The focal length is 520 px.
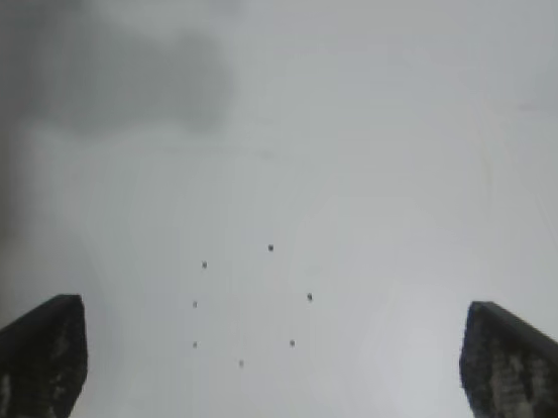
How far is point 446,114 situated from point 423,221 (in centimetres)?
7.9

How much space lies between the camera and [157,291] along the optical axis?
0.377m

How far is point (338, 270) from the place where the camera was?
14.80 inches

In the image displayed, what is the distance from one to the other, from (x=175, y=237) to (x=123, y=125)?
90 mm

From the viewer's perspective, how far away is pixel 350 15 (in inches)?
14.75

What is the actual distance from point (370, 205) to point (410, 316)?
85 mm

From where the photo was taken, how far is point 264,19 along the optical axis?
1.230 ft

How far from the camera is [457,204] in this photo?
1.231 feet

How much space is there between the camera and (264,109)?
37.4 cm

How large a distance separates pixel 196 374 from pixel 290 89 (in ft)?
0.713

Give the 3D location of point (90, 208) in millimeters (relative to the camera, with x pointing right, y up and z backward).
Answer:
(-137, 0, -377)

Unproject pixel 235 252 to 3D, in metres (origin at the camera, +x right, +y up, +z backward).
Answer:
(-0.031, -0.032, -0.375)

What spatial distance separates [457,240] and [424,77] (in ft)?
0.396

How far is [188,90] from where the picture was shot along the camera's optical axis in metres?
0.378

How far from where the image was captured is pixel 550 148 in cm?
37.5

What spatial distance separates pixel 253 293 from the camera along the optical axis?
14.80 inches

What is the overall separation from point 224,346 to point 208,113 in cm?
17.0

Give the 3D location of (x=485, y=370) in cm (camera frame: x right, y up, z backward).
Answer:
(4.4, -3.4, -11.2)
